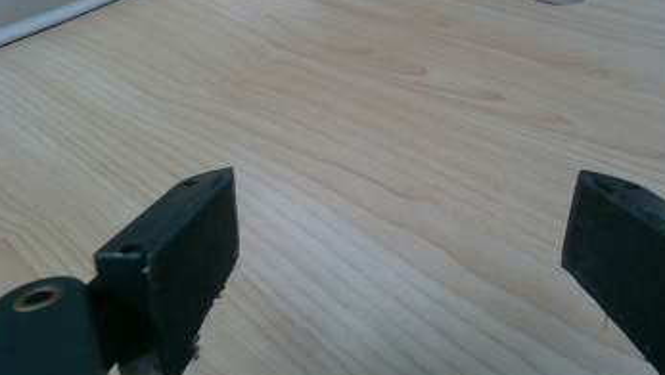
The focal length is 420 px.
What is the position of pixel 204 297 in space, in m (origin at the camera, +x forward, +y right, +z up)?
(0.084, -0.025, -0.022)

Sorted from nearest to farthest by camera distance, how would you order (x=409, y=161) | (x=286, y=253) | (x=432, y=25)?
1. (x=286, y=253)
2. (x=409, y=161)
3. (x=432, y=25)

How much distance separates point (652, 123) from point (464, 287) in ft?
0.491

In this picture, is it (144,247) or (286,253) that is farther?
(286,253)

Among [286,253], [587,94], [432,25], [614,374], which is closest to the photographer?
[614,374]

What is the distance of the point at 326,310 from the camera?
0.150 m

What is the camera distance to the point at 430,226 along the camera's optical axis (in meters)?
0.172

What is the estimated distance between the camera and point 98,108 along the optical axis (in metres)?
0.247

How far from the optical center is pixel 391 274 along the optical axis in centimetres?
15.8

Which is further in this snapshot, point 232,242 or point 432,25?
point 432,25

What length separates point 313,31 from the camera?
297 mm

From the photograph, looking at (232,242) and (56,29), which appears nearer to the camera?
(232,242)

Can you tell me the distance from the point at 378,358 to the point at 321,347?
0.019 m

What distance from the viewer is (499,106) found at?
22.5 centimetres

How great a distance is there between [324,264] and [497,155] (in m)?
0.101

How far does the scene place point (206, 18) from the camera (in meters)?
0.322

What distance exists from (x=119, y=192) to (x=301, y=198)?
8.5 cm

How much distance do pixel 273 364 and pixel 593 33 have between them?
293 mm

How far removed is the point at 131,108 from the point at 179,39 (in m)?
0.082

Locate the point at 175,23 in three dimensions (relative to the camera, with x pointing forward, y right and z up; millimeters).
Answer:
(318, -118, 124)

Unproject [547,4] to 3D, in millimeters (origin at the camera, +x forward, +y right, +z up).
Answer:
(309, 168, 143)

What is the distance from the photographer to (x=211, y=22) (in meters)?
0.317

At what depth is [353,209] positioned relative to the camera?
0.181 metres
